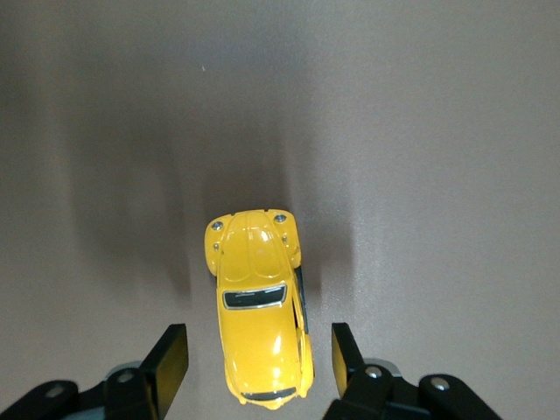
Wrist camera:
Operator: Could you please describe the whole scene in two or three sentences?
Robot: A small yellow toy car rests on a plain grey surface, seen from above. Two black gripper fingers with yellowish inner pads reach in from the bottom corners, on either side of the car. Soft shadows fall across the surface.
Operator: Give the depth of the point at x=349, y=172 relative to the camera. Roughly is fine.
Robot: 178 mm
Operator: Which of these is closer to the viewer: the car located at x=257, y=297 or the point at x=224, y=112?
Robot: the car located at x=257, y=297
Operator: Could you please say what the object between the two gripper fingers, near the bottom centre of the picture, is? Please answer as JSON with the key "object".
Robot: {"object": "toy car"}
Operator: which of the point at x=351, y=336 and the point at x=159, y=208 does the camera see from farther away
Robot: the point at x=159, y=208
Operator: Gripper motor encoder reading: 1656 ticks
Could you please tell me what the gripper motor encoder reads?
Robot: The gripper motor encoder reads 1656 ticks.
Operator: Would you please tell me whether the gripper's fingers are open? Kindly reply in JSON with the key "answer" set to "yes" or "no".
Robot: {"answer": "yes"}
